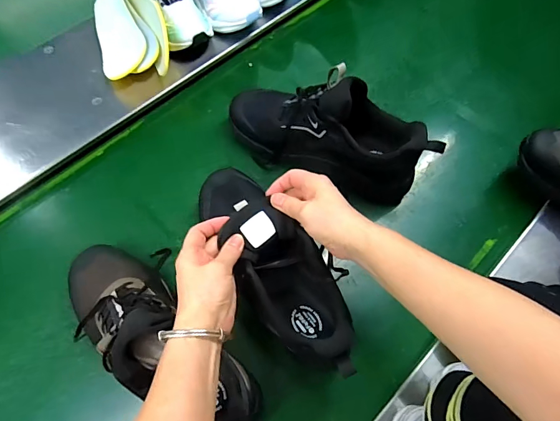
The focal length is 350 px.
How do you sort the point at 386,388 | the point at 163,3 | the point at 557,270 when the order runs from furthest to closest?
1. the point at 163,3
2. the point at 557,270
3. the point at 386,388

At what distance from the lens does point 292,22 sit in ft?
2.328

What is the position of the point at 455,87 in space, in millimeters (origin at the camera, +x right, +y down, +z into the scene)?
(319, -222, 644)

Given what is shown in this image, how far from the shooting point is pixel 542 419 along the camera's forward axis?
0.228 m

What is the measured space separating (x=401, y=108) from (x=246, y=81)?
0.285 metres

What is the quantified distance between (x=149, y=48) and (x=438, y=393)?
63.6 centimetres

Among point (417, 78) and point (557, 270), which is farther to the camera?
point (417, 78)

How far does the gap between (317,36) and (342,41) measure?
0.166ft

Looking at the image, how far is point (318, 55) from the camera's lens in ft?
2.219

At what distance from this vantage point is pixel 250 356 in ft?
1.477

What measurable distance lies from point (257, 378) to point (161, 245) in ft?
0.751

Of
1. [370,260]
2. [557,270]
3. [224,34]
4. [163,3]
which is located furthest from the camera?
[224,34]

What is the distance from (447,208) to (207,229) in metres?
0.383

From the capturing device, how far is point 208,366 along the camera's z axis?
0.299m

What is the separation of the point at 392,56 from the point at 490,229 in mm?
370

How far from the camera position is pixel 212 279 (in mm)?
337

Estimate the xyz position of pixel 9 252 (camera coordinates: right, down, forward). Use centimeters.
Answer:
(-37.8, 5.9, 49.5)

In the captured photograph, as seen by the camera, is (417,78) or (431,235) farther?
(417,78)

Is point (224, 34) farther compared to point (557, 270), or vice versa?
point (224, 34)

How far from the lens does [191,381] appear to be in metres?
0.276

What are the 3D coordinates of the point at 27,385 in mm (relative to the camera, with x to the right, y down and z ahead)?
(-325, 226, 454)

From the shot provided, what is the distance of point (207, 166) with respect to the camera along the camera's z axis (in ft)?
1.868

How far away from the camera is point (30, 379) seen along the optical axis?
457mm
